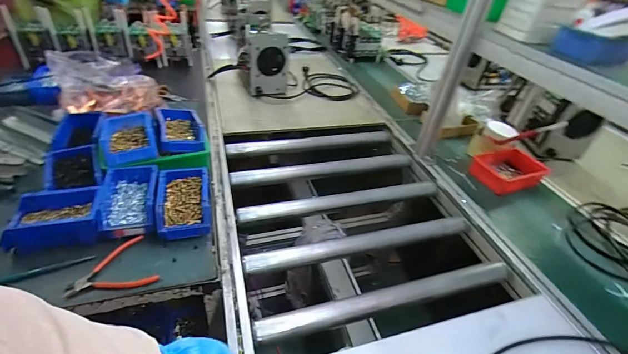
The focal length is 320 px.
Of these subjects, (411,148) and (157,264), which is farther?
(411,148)

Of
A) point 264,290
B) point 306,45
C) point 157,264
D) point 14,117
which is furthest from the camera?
point 306,45

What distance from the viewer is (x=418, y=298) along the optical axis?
662 millimetres

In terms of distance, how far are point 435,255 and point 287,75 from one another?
41.97 inches

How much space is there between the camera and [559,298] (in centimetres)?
68.6

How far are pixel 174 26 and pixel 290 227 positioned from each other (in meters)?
1.05

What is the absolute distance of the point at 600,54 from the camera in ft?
2.07

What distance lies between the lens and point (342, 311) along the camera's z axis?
62.4 centimetres

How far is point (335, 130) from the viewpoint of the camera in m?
1.16

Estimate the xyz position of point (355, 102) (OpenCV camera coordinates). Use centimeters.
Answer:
(17.2, -30.7, 129.9)

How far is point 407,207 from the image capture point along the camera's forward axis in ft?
3.86

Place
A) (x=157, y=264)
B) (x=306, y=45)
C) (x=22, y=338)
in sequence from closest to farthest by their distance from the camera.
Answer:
(x=22, y=338)
(x=157, y=264)
(x=306, y=45)

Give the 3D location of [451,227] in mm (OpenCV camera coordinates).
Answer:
(352, 129, 811)

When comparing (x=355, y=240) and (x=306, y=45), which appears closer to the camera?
(x=355, y=240)

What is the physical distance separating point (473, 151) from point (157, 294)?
40.02 inches

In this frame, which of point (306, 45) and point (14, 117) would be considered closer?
point (14, 117)

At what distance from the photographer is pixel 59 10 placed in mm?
1389

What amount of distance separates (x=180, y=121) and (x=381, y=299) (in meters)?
0.69

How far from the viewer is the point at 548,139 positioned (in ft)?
3.50

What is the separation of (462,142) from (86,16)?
1543mm

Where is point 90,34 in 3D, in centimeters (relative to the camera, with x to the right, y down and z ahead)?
(-90.9, -57.7, 128.7)

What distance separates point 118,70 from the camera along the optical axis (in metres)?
1.02

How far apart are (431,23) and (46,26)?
1430 mm
